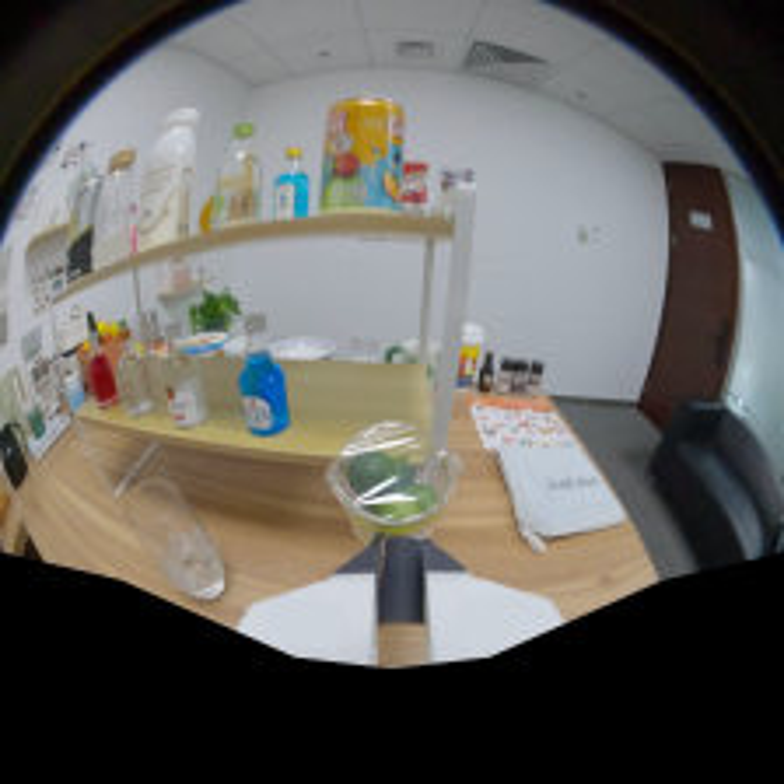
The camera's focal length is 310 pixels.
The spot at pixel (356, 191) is 13.6 in above the tabletop.
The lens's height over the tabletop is 12.2 in.
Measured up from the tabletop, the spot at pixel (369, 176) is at 14.0 in.
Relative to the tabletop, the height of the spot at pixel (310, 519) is 0.0 in.
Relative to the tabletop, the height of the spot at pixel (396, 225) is 12.7 in.
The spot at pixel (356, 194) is 13.5 in above the tabletop.
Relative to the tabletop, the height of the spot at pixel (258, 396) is 7.9 in.
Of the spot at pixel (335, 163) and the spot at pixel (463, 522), the spot at pixel (463, 522) is lower.
